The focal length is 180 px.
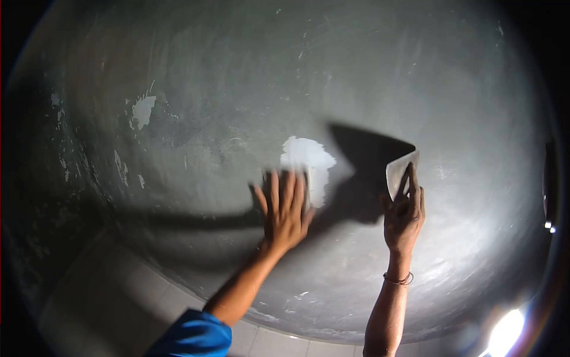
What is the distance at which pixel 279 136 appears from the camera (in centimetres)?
30.1

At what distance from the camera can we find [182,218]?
0.534m

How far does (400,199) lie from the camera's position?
0.247m

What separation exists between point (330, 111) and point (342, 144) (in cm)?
5.6

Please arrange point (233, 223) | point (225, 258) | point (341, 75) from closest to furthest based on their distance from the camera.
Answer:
point (341, 75)
point (233, 223)
point (225, 258)

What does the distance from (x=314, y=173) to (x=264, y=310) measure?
84.8 cm

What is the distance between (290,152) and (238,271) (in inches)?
9.96

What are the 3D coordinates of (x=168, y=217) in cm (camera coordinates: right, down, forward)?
(-39.2, 11.9, 56.6)

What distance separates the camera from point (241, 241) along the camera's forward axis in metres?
0.490

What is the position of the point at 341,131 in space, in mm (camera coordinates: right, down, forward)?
(99, -83, 267)

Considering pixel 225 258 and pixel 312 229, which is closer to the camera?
pixel 312 229

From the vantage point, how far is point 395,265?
9.34 inches

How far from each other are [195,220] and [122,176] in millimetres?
431

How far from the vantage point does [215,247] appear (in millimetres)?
567

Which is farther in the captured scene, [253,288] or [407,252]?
[253,288]

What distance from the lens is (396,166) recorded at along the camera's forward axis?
218 mm

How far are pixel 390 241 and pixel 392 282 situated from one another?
0.075 m

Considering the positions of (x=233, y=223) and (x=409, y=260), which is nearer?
(x=409, y=260)

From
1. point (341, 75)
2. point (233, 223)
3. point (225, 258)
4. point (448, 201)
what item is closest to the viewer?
point (341, 75)

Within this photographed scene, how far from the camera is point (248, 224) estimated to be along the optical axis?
43.8 cm

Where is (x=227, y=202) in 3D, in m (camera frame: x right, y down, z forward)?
(-0.120, 0.043, 0.417)

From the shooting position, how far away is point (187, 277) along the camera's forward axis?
0.934m

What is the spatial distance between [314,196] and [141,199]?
0.665 meters
